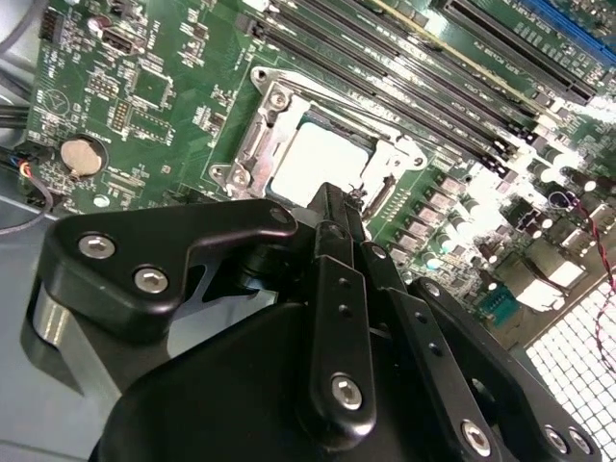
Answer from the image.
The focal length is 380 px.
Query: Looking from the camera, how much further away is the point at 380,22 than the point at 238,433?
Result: 11.3 cm
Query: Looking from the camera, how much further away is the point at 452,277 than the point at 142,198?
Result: 3.4 cm
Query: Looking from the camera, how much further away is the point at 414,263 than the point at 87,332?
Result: 17.6 cm
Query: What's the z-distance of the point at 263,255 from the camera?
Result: 10.6 cm
